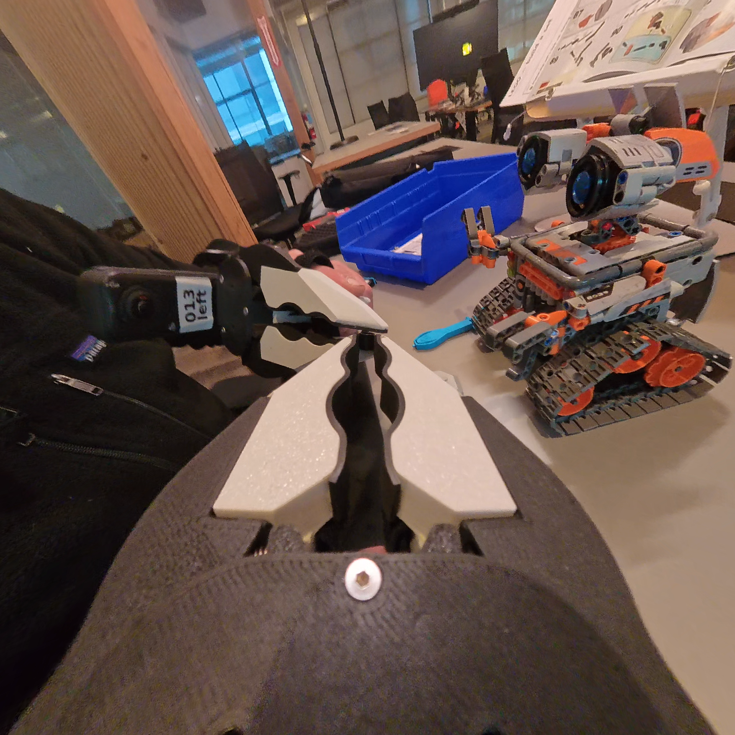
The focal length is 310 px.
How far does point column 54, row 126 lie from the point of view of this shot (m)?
3.03 m.
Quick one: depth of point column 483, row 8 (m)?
4.85 m.
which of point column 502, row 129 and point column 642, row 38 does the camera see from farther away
Point column 502, row 129.
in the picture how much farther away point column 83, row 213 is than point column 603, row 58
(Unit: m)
2.86 m.
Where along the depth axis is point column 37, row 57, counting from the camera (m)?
0.52 m.
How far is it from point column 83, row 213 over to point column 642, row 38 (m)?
4.51 m.
